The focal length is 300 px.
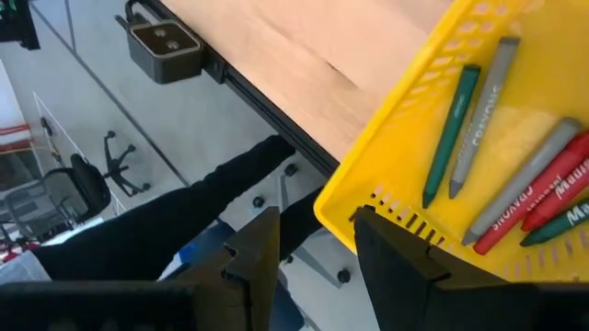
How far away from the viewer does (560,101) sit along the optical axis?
131mm

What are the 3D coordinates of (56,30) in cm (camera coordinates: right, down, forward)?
(-213.1, -124.5, 267.7)

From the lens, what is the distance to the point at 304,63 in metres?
0.209

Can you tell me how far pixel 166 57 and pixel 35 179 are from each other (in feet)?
19.242

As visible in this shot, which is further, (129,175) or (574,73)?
(129,175)

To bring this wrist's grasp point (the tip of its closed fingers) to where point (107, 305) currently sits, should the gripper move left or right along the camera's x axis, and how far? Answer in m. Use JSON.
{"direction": "left", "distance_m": 0.032}

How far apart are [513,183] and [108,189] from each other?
10.005 feet

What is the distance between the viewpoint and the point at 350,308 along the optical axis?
5.282 ft

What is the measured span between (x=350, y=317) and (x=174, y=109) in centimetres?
162.2

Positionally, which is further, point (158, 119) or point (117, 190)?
point (117, 190)

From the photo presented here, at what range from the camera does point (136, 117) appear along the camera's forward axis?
229.4 cm

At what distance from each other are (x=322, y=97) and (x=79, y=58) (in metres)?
3.166

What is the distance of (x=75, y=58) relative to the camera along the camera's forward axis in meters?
2.656

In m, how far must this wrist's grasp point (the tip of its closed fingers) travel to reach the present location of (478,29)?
0.100

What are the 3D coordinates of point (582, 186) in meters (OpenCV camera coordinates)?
(0.130, 0.008, 0.132)

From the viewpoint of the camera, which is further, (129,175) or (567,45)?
(129,175)

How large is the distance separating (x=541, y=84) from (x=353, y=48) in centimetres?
9.6

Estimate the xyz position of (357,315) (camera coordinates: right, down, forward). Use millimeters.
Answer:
(354, 796, 1595)

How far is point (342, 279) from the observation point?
1534 millimetres

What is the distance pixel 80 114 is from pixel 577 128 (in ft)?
12.768

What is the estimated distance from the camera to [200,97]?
1650mm

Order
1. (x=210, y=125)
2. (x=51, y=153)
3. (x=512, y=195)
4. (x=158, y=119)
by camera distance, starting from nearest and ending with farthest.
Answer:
(x=512, y=195), (x=210, y=125), (x=158, y=119), (x=51, y=153)

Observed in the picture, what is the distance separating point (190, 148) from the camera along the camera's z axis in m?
1.952

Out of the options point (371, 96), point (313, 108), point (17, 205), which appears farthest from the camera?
point (17, 205)

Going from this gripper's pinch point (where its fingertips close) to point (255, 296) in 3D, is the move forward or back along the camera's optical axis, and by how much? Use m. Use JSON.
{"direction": "back", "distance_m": 0.046}

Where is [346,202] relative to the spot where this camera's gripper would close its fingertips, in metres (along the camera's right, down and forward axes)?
(0.024, 0.003, 0.077)

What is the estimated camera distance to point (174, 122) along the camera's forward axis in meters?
1.950
